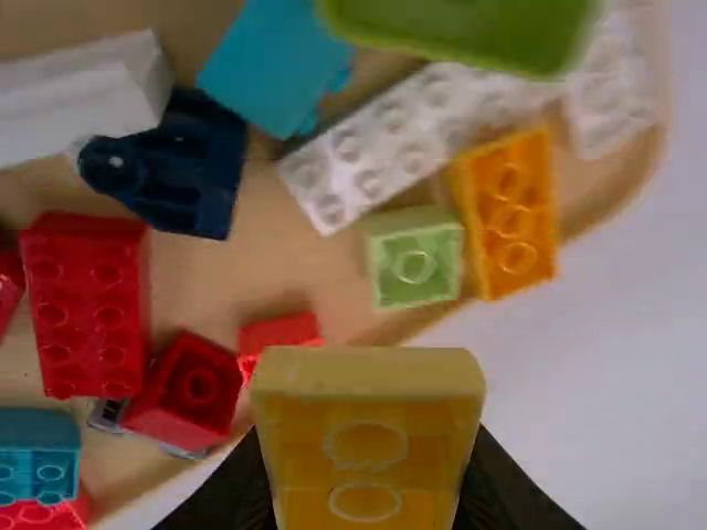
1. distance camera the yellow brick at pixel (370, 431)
6.6 centimetres.
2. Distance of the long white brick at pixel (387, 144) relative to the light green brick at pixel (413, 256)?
4.1 centimetres.
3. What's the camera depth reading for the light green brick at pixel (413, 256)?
15.9 centimetres.
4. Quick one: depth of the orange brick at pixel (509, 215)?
16.2 centimetres.
